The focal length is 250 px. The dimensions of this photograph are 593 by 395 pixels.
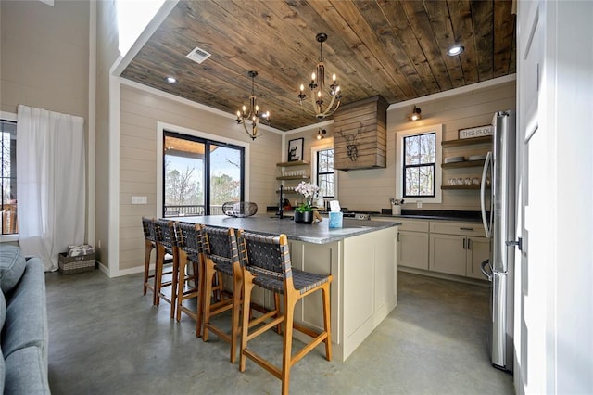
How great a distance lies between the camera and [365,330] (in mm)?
2168

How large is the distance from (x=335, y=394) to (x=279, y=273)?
820 millimetres

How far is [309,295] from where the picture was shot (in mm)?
2016

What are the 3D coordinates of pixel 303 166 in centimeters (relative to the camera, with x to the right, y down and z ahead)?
(17, -76, 616)

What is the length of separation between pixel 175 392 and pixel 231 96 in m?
4.21

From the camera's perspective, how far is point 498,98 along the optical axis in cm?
375

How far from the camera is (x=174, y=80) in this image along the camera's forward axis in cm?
388

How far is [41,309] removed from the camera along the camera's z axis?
1089 mm

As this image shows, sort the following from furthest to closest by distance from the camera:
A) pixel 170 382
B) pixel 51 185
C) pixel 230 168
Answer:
pixel 230 168, pixel 51 185, pixel 170 382

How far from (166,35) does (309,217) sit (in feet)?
8.60

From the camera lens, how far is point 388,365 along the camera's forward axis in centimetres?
181

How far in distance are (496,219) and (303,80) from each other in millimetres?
3101

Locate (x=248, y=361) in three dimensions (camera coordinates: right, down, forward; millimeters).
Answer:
(-354, 1212, 1852)

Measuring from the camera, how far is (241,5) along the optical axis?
2395 millimetres

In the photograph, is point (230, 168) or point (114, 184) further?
point (230, 168)

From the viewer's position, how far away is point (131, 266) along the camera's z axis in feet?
13.0

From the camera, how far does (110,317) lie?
8.19 ft

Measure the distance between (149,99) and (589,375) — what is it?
17.2 ft

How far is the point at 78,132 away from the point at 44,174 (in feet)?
2.74

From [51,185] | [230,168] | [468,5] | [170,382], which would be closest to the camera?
[170,382]

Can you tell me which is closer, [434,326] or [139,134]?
[434,326]

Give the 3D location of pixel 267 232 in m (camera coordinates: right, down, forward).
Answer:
(-0.22, 0.27, 1.91)

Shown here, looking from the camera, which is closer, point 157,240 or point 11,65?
point 157,240
